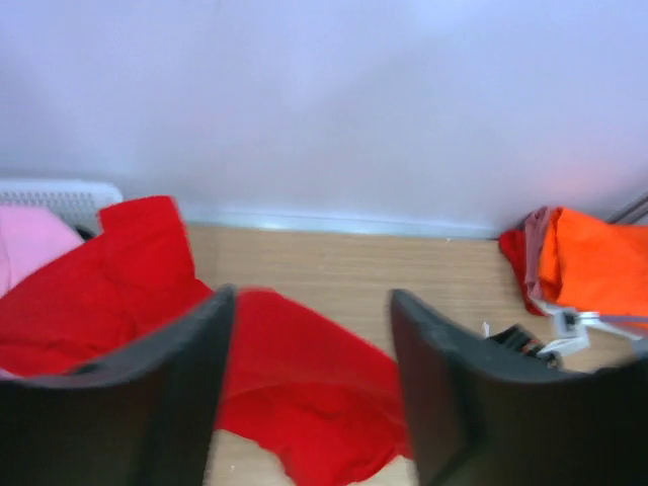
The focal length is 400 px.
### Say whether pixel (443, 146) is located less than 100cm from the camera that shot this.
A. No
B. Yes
B.

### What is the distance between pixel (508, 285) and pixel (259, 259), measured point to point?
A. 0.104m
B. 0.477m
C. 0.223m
B.

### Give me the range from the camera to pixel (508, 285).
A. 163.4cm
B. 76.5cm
B.

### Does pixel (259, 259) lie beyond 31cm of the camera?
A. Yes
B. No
A.

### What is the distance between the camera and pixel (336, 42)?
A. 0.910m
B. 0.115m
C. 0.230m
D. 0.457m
D.

